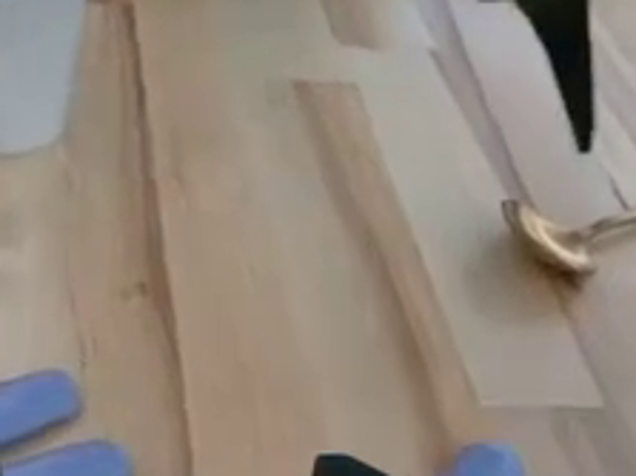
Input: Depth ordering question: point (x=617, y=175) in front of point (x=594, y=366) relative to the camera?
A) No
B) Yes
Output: A) No
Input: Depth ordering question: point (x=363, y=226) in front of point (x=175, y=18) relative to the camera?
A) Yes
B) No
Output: A) Yes
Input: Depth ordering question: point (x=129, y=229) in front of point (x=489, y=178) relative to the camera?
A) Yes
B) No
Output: A) Yes
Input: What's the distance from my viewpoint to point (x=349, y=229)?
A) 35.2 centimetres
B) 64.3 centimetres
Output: A) 35.2 centimetres
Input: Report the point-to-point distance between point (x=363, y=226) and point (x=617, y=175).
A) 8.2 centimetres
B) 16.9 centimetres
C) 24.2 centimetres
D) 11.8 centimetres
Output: D) 11.8 centimetres
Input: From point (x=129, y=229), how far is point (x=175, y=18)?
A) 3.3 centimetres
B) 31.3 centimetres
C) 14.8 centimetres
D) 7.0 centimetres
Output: C) 14.8 centimetres
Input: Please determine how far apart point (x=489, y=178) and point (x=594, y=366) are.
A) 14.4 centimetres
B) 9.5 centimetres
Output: B) 9.5 centimetres
